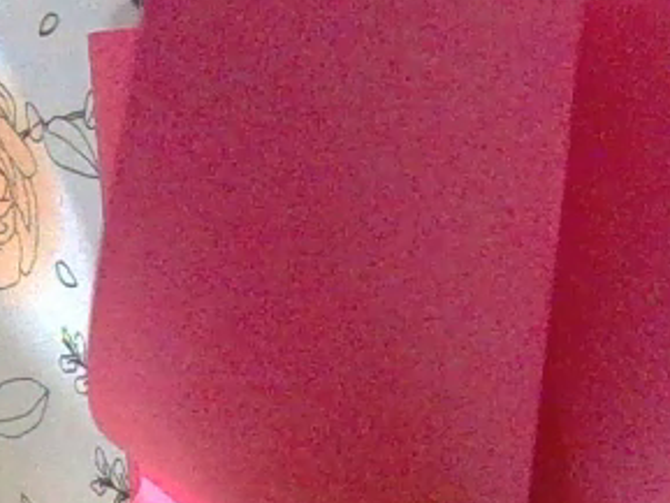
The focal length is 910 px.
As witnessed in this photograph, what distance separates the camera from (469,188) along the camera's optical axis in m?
0.069

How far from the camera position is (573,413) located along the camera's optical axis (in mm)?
67

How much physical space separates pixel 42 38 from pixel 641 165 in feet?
0.249

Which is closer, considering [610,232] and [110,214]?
[610,232]

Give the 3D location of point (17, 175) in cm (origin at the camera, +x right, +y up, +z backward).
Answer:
(-4.1, 1.0, -11.8)

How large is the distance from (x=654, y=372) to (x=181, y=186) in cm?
4.9

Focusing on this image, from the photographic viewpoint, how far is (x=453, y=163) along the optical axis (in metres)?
0.070

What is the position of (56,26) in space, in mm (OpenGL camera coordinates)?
(-32, 26, -107)

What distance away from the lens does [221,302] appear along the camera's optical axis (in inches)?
3.54

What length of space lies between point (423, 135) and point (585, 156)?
0.51 inches

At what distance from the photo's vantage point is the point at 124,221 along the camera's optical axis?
0.097 metres

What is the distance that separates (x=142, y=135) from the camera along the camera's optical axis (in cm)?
9.3

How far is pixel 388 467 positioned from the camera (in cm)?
7.8

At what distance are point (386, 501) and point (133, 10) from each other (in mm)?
57

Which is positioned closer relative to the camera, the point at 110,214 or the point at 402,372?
the point at 402,372

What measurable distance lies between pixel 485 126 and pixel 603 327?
0.017 m

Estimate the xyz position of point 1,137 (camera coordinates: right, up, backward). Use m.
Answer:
(-0.044, 0.015, -0.120)

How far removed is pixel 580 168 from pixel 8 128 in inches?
3.17

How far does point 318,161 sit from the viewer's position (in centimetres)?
7.9

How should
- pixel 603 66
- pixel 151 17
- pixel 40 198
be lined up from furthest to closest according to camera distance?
pixel 40 198 → pixel 151 17 → pixel 603 66

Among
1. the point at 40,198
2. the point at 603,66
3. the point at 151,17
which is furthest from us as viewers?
the point at 40,198

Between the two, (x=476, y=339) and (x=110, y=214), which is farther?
(x=110, y=214)

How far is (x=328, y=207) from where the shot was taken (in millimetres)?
79
